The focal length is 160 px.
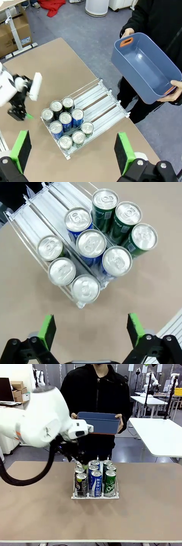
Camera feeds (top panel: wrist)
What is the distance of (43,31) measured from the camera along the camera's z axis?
2266 mm

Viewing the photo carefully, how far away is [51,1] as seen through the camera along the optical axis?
2542 mm

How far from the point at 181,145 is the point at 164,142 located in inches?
11.33

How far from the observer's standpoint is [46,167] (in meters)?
0.646

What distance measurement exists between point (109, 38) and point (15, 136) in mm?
2026

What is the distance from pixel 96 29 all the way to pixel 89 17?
1.061 feet

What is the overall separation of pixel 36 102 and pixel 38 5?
246.9cm

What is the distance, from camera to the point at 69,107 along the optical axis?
26.48 inches

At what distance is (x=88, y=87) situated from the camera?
2.840 feet

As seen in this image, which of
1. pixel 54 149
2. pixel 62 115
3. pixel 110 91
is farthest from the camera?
pixel 110 91

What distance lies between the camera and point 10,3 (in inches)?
53.16

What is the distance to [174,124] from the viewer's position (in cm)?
182.8

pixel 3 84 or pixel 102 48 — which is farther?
pixel 102 48

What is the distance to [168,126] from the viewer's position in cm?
180.9

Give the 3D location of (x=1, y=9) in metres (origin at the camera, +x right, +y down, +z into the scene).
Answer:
(-0.886, -0.846, 1.286)

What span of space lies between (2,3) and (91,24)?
4.772ft

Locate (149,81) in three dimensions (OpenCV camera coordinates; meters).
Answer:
(0.252, -0.040, 0.657)

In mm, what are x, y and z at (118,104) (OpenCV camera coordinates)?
(145, 68, 823)

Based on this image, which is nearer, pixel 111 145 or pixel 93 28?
pixel 111 145

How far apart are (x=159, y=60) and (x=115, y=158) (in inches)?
19.22

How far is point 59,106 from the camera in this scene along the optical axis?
2.172ft

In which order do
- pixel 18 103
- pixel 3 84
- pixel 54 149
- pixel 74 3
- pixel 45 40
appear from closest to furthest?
pixel 3 84, pixel 18 103, pixel 54 149, pixel 45 40, pixel 74 3
